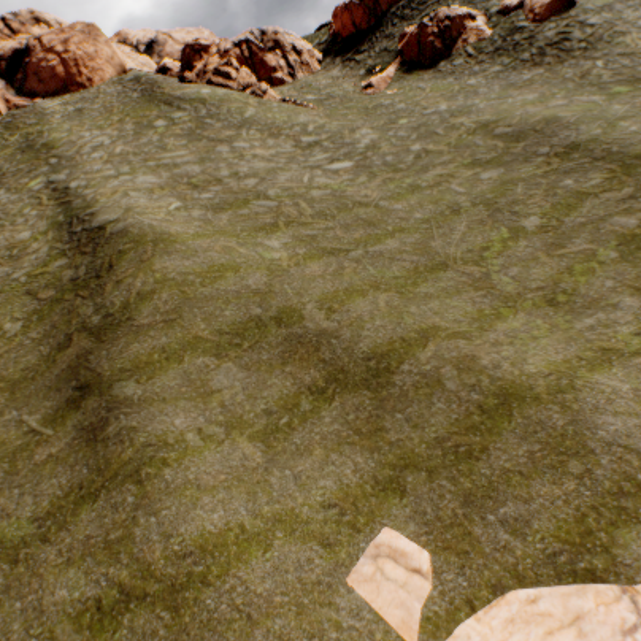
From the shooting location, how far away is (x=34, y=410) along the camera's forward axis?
47.8 feet

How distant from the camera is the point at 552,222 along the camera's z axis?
720 inches

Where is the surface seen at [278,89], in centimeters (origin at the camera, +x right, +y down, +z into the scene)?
(-359, -1930, 4425)

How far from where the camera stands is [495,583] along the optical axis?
29.1ft

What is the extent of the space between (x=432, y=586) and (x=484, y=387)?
4927 mm

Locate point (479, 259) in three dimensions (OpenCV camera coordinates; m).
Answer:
(5.40, -2.01, 17.47)

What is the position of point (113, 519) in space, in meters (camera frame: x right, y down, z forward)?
(-4.54, 4.38, 10.81)

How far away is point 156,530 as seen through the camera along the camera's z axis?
10268mm

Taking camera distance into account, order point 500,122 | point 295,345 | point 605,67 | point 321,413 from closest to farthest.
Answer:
point 321,413 → point 295,345 → point 500,122 → point 605,67

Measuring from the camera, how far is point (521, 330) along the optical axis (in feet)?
45.7

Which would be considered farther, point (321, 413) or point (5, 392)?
point (5, 392)

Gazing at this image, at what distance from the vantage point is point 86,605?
371 inches

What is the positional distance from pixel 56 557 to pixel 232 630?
4.58 meters

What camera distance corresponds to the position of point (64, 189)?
87.9 ft

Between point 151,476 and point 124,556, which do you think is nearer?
point 124,556

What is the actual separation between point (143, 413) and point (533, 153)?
1993 centimetres

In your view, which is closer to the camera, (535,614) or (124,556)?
(535,614)

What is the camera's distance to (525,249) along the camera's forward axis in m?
17.5

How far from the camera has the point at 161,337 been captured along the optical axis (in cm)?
1534

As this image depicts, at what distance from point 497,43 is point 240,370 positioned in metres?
33.1

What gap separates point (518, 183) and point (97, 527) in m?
19.6

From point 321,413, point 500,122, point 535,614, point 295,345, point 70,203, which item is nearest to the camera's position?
point 535,614

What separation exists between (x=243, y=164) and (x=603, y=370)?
21385 mm
